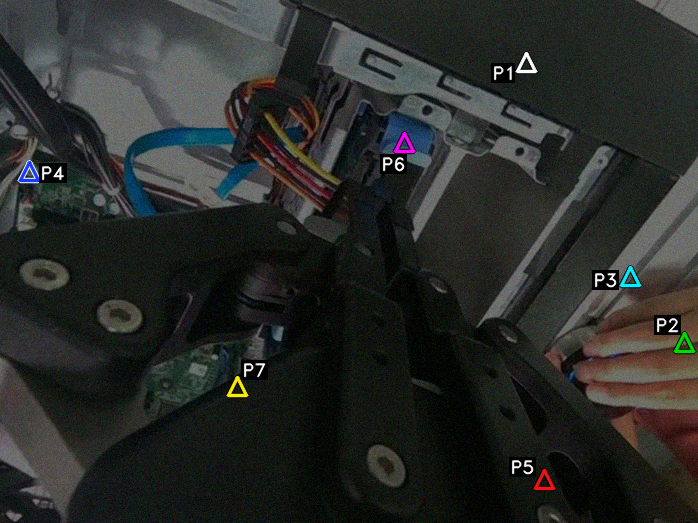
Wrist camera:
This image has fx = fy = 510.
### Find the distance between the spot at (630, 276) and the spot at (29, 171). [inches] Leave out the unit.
17.5

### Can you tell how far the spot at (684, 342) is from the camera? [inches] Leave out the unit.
14.6

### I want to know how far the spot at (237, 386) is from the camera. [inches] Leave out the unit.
2.9

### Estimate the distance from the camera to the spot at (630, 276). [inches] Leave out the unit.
16.2

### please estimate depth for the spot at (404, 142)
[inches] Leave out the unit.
6.5

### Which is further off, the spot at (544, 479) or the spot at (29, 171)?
spot at (29, 171)

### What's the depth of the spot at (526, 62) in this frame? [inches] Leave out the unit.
5.6

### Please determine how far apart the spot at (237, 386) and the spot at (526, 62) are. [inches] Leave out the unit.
4.8

